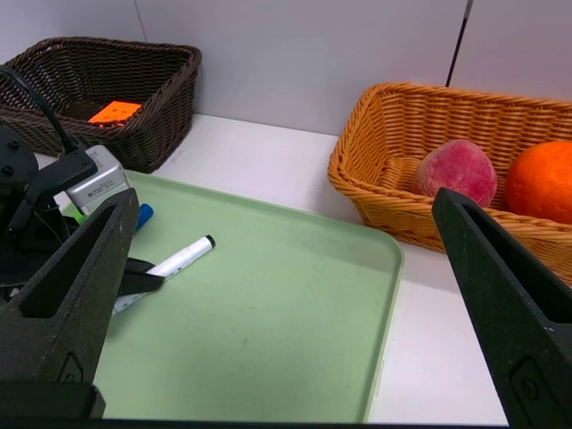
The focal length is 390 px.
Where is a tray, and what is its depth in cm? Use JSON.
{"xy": [249, 346], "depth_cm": 33.4}
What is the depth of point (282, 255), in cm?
39.8
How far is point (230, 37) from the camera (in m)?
0.49
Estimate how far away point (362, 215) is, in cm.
39.0
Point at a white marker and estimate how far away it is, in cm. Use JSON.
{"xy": [188, 255], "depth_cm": 39.3}
